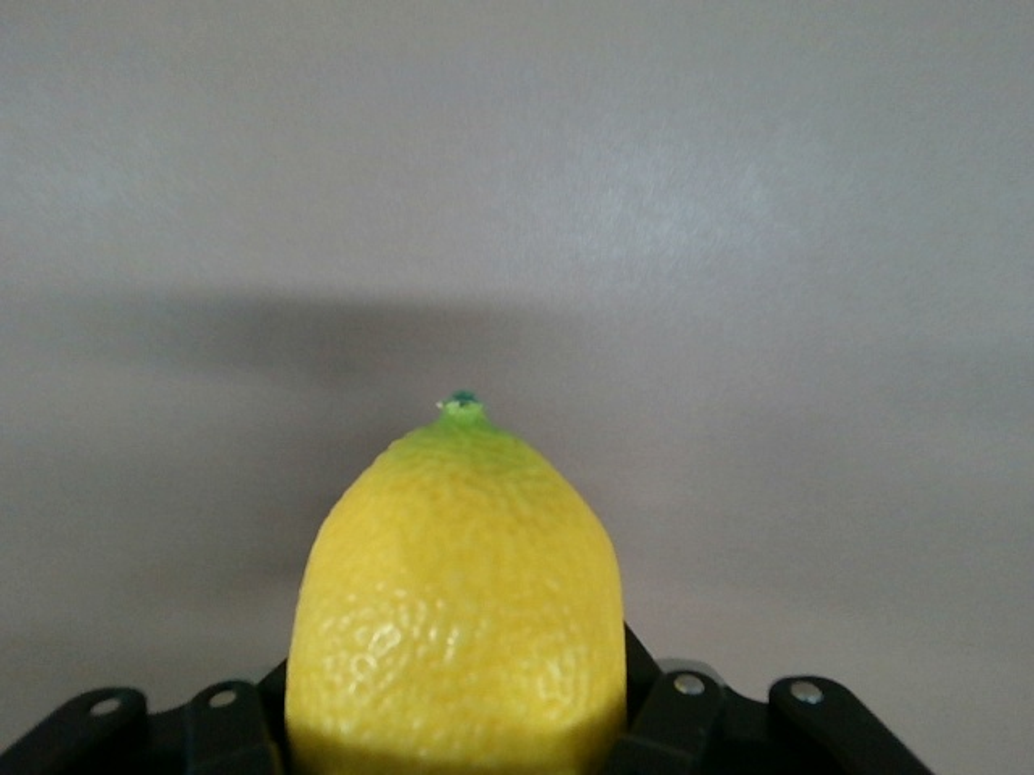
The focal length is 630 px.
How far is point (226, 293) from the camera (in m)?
0.26
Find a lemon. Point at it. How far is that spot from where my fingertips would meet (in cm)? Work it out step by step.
Where the fingertips would meet: pixel (479, 617), depth ≈ 16.4 cm
Lemon: pixel (458, 641), depth ≈ 9.3 cm
Ahead = object depth - fingertip depth = 9.3 - 16.4 = -7.1 cm
Right of the fingertips ≈ 0.1 cm
Down from the fingertips ≈ -2.2 cm
Straight-line distance = √(ahead² + right² + down²) = √((-7.1)² + 0.1² + (-2.2)²) = 7.4 cm
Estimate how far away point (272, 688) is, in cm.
11.2
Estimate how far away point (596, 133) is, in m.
0.24
